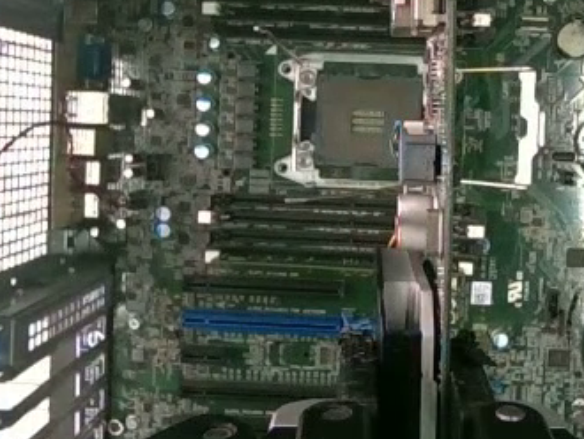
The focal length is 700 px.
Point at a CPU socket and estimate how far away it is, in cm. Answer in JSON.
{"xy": [351, 96], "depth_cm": 39.2}
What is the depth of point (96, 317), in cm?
37.8
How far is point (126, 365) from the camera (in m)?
0.401
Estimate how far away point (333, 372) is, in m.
0.398
